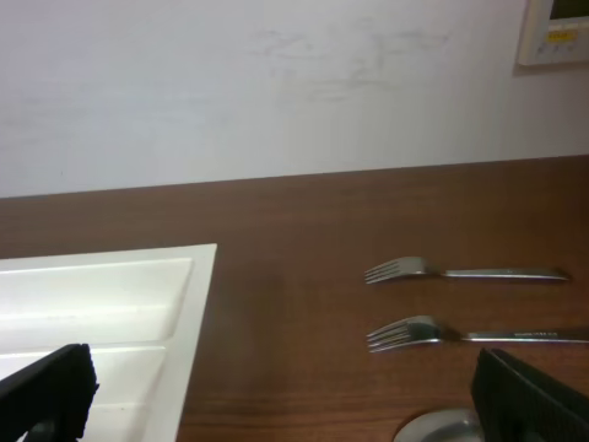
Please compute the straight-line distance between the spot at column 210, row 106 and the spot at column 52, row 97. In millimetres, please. 223 mm
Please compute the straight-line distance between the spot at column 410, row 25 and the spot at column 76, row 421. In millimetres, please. 564 mm
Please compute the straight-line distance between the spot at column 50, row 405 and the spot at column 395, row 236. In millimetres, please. 409 mm
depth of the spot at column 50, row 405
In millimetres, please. 77 mm
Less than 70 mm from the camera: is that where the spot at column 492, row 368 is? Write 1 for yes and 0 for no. 0
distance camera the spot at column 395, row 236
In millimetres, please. 452 mm
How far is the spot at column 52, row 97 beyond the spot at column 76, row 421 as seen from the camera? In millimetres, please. 458 mm
